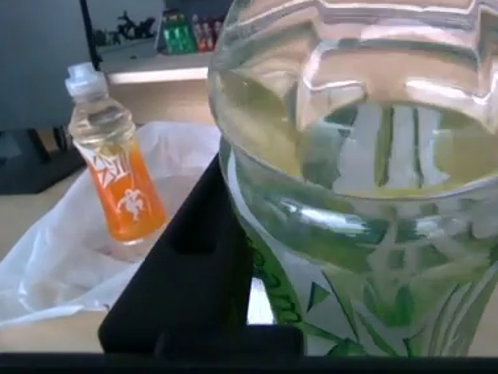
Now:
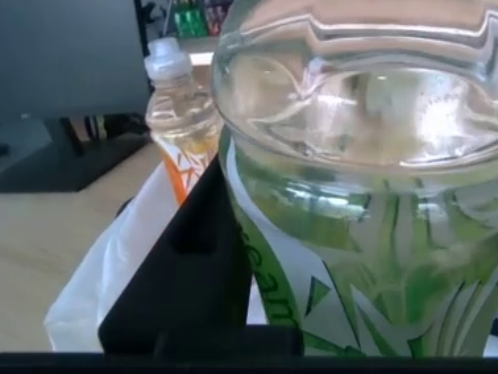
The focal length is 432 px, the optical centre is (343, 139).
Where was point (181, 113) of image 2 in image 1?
[94, 123]
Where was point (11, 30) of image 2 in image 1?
out of view
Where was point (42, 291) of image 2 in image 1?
out of view
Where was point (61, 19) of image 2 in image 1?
[25, 42]
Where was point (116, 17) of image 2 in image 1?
[73, 41]
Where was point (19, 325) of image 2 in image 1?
out of view
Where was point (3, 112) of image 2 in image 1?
out of view
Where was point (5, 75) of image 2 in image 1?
out of view
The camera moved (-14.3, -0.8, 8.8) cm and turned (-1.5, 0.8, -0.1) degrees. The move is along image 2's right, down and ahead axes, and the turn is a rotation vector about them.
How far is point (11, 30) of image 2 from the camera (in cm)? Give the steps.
Match in image 1: out of view, so can't triangulate
Depth ≈ 70.0 cm
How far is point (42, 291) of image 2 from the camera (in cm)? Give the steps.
Match in image 1: out of view, so can't triangulate
Depth ≈ 47.6 cm
